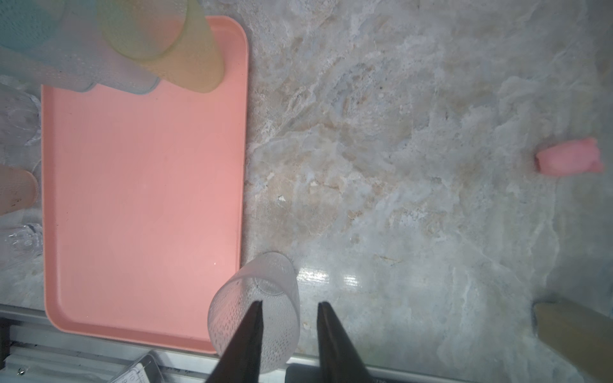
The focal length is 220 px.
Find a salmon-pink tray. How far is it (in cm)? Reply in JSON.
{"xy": [143, 158], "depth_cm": 27.7}
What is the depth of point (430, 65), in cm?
24.1
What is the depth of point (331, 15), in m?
0.25
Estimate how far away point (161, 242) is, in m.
0.28
